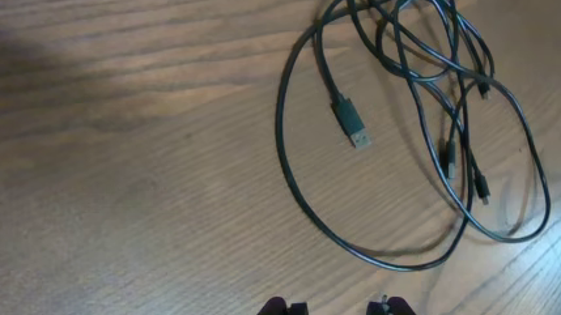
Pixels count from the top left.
Who is nearer to the camera, the spot at (83, 303) or the spot at (360, 4)? Answer in JSON. Answer: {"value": "spot at (83, 303)"}
Distance from the spot at (443, 0) to the spot at (161, 164)? Give it in millimeters. Answer in JSON. Answer: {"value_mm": 323}
What's the range from the camera to the spot at (161, 164)? Give it in millimeters. Answer in JSON. Answer: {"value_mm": 277}
Depth reading at the spot at (220, 8)? Give it in millimeters. Answer in JSON. Answer: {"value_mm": 323}
What distance separates the spot at (548, 39) from the camera? Give it in millimeters. Answer in JSON. Answer: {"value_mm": 502}
Which of the two, the spot at (443, 0) or the spot at (426, 175), is further from the camera? Answer in JSON. Answer: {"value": "spot at (443, 0)"}
